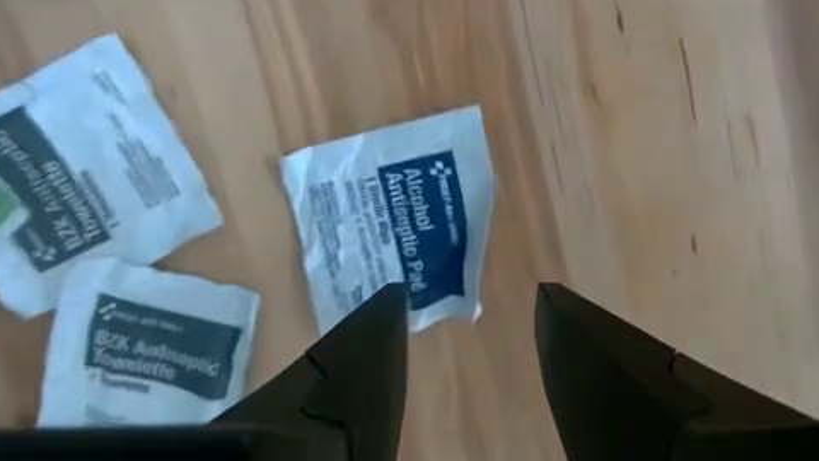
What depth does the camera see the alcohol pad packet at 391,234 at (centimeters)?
Looks like 13.8 centimeters.

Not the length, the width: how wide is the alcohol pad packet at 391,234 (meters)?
Probably around 0.049 meters.

